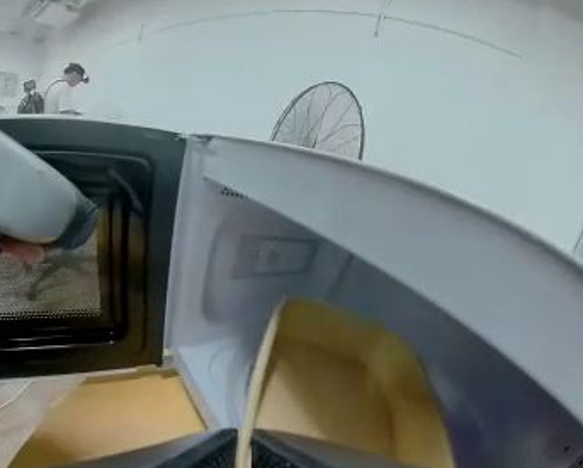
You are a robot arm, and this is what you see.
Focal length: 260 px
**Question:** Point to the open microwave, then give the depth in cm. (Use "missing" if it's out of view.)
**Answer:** 437,266, 7 cm

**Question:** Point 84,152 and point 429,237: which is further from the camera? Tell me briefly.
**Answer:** Point 84,152 is further.

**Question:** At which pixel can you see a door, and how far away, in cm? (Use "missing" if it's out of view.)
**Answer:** 145,266, 19 cm

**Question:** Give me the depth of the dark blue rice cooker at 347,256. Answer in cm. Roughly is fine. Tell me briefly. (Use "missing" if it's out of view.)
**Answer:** missing

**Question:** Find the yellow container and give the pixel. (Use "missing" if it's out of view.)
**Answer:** 350,385

